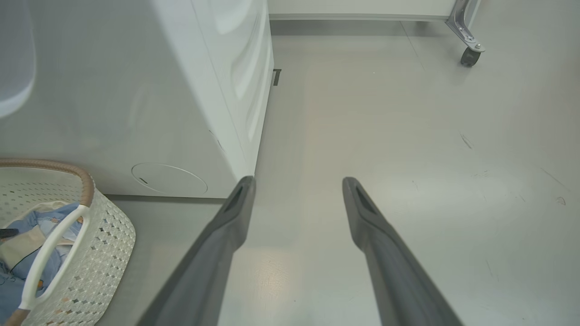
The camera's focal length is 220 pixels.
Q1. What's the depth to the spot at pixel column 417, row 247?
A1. 14.1 in

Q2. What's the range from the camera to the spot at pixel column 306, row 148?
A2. 19.4 in

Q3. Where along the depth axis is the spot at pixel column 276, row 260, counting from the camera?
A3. 14.0 in

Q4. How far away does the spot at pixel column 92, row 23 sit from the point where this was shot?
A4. 5.9 in

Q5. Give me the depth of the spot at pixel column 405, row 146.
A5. 19.3 in

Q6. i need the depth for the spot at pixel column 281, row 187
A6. 17.1 in

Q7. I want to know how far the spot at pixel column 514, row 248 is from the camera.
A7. 13.8 in

